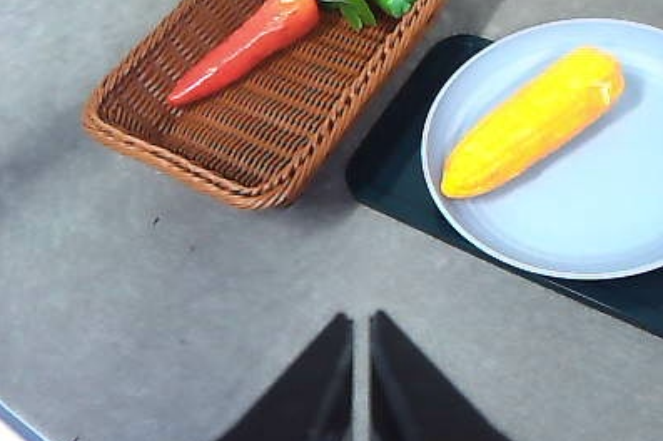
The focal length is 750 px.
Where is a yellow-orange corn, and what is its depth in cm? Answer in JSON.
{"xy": [533, 122], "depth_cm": 46.1}
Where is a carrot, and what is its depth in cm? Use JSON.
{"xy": [249, 40], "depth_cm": 57.0}
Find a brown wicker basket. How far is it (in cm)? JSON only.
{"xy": [211, 139], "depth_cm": 56.5}
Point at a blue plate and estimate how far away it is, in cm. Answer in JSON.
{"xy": [662, 191], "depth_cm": 45.4}
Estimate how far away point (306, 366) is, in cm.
9.9
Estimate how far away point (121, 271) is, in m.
0.53
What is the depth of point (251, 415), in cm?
8.6
